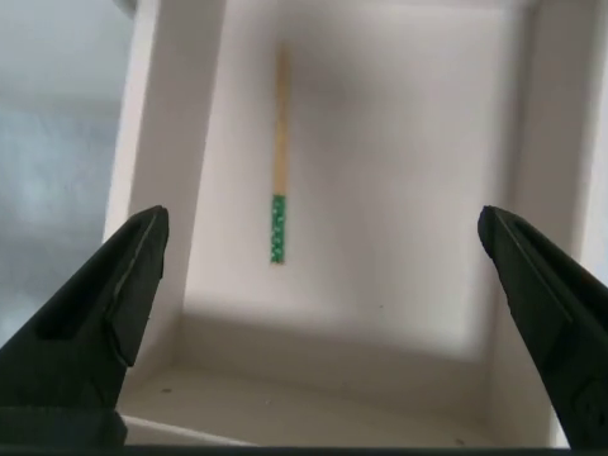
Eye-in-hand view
[INFO] the surface at <336, 397> camera depth: 0.43m
[INFO] the surface at <504, 60> depth value: 0.40m
[INFO] depth reading for the surface at <328, 304>: 0.44m
[INFO] Euclidean distance the surface at <470, 337> to the surface at <336, 397>: 0.15m
[INFO] deeper of the surface at <19, 299> and the surface at <242, 176>: the surface at <19, 299>
